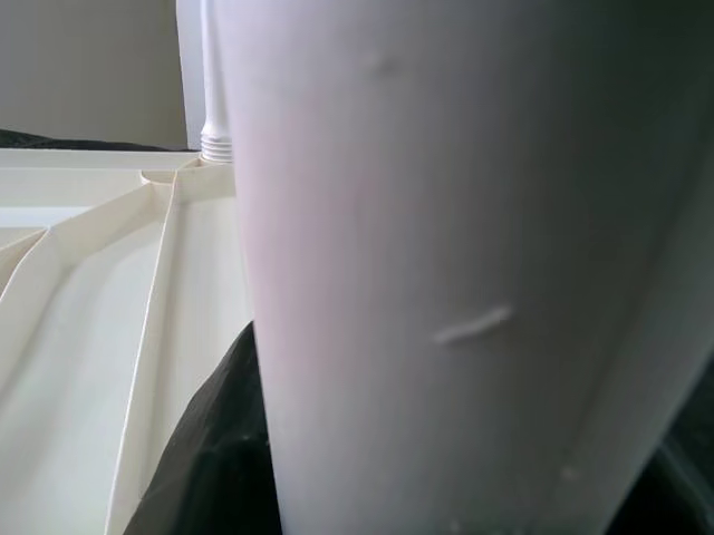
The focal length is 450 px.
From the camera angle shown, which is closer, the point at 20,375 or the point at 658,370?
the point at 658,370

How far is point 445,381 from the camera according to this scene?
5.3 centimetres

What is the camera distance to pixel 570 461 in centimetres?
5.8

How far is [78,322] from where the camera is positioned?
0.240 m

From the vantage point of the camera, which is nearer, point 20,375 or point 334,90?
point 334,90

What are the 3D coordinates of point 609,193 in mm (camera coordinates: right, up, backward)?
(25, 7, -44)

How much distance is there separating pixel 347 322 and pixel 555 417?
2.8 centimetres

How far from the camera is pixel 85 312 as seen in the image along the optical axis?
24.8 centimetres

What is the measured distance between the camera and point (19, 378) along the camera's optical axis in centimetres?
20.2

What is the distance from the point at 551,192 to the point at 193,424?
5.4cm

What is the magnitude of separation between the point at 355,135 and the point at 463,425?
36 millimetres

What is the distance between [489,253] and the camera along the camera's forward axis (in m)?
0.047

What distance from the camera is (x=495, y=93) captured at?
0.138 ft

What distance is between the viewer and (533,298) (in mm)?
48

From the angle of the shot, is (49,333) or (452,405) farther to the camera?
(49,333)

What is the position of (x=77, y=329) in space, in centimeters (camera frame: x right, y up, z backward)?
(-14.6, -3.5, -23.4)

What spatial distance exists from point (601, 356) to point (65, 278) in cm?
31.1

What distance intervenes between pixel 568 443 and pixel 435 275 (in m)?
0.029

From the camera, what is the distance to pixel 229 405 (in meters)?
0.064

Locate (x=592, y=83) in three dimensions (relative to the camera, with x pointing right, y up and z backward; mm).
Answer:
(21, 16, -41)
